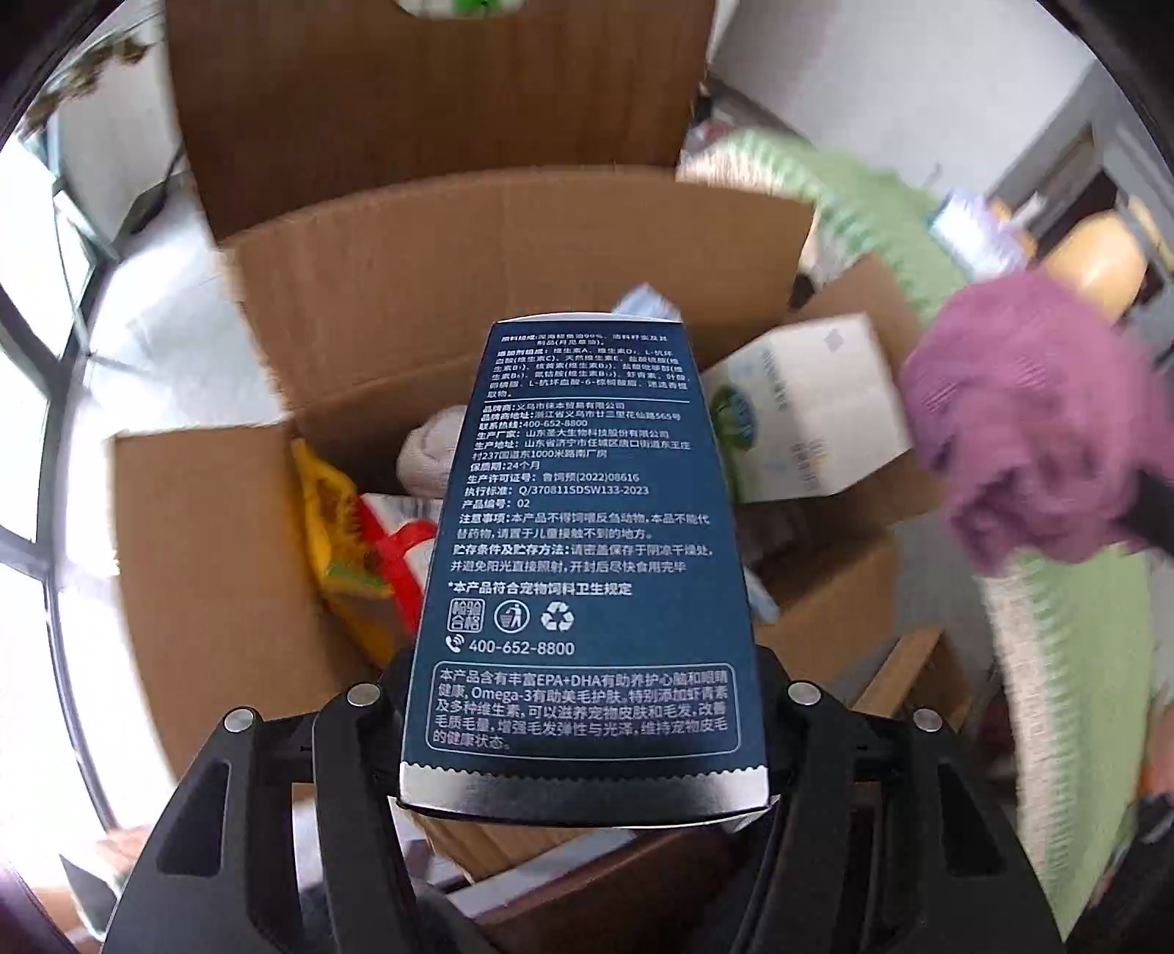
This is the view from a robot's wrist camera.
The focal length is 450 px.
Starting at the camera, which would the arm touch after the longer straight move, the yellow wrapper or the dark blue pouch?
The yellow wrapper
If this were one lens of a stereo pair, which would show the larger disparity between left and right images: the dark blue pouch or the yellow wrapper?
The dark blue pouch
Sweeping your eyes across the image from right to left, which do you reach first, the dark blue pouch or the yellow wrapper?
The dark blue pouch
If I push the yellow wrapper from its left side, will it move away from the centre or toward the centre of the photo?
Toward the centre
